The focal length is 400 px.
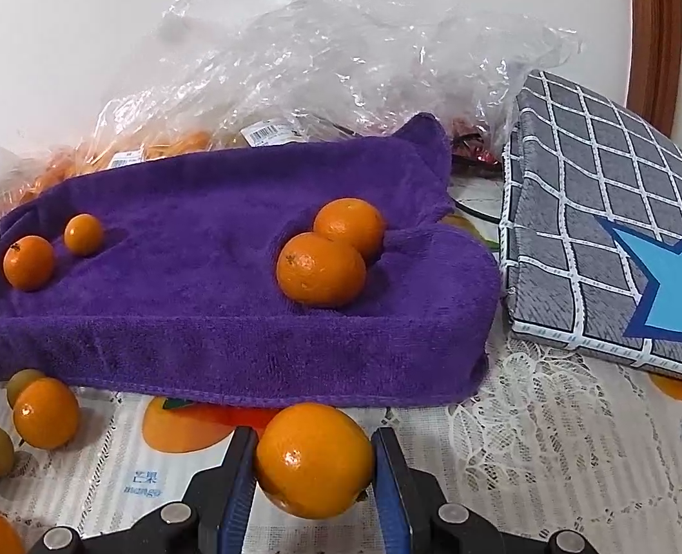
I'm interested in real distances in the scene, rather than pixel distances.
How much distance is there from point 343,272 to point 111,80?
1.353ft

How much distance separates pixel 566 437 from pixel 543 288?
0.07 metres

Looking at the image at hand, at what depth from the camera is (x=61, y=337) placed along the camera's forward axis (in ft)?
0.49

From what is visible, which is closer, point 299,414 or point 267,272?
point 299,414

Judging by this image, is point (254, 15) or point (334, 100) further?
point (254, 15)

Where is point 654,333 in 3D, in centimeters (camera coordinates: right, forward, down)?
(15.2, 14.6, 2.0)

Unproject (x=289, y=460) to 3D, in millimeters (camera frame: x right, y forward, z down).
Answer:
(-13, 93, 46)

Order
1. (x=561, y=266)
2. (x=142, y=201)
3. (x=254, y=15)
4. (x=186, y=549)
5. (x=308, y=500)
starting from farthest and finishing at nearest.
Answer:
(x=254, y=15)
(x=142, y=201)
(x=561, y=266)
(x=308, y=500)
(x=186, y=549)

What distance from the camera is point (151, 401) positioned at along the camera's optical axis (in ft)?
0.51

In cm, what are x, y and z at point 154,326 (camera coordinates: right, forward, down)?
(-7.3, 14.3, 1.8)

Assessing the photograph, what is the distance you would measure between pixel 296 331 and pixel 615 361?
0.15m

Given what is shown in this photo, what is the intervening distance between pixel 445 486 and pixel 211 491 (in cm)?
8.7

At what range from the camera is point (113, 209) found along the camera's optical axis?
0.32 metres

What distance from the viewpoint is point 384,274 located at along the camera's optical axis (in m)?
0.20

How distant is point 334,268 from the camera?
0.18 metres

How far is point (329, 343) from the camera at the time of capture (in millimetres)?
140

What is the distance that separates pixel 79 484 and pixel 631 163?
42.2 cm

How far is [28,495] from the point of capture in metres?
0.11

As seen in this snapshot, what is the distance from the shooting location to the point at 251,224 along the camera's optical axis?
268mm

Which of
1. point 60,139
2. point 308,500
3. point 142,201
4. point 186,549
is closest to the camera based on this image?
point 186,549

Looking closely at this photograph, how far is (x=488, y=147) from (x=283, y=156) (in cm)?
16.6

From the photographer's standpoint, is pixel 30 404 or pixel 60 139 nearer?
pixel 30 404

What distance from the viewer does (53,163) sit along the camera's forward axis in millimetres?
381
